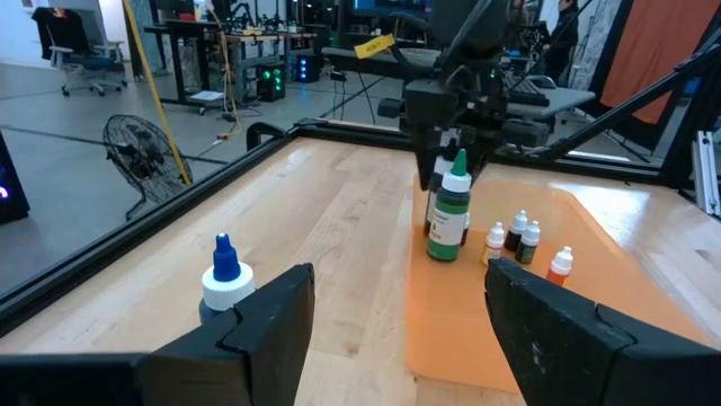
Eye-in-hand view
What's the distance between the gripper's fingertips and the taller green-capped bottle near (x=451, y=214)? Measure in cm. Answer in JSON.

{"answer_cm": 27}

fingertips to the blue-tipped bottle near (x=225, y=281) under 30 centimeters? Answer in JSON.

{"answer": true}

